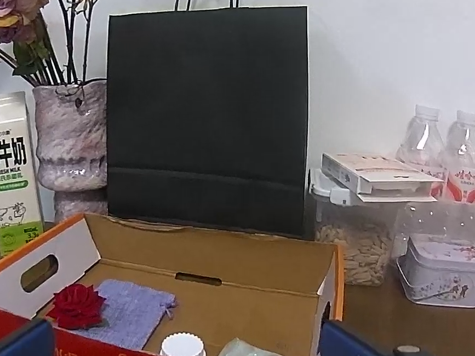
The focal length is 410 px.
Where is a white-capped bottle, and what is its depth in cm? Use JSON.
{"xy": [182, 347], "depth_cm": 35.1}
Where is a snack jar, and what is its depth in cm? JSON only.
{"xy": [358, 237], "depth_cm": 45.5}
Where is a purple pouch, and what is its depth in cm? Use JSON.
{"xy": [132, 308], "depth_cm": 42.8}
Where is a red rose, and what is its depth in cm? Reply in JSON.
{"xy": [77, 305], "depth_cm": 39.9}
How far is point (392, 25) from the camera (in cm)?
44.3
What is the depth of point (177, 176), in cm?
49.9
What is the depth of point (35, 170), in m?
0.55
